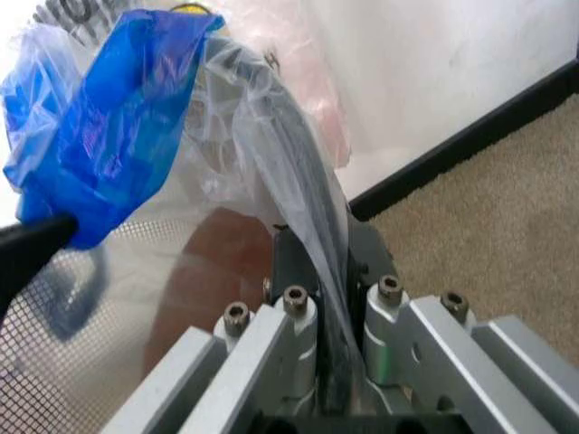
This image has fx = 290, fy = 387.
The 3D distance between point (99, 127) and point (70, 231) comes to 4 cm.
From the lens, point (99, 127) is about 13 cm away.
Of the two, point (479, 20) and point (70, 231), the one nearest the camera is point (70, 231).
